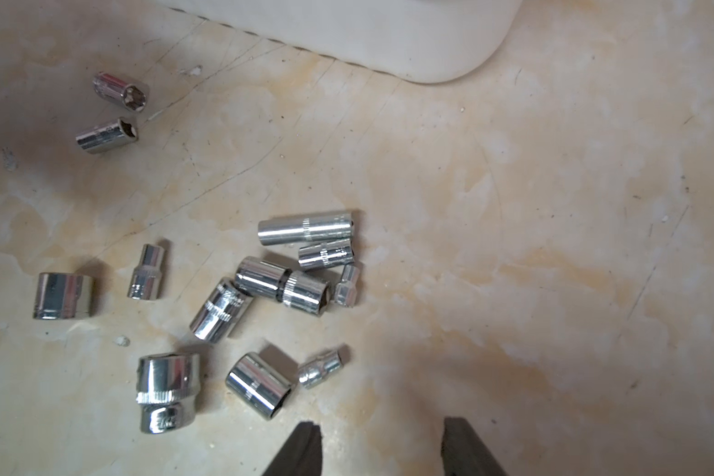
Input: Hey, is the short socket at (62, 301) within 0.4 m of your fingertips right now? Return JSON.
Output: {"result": true}
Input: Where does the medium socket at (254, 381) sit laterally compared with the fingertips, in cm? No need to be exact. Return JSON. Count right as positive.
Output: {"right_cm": -6}
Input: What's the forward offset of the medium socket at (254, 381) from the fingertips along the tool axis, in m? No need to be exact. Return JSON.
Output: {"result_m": 0.04}
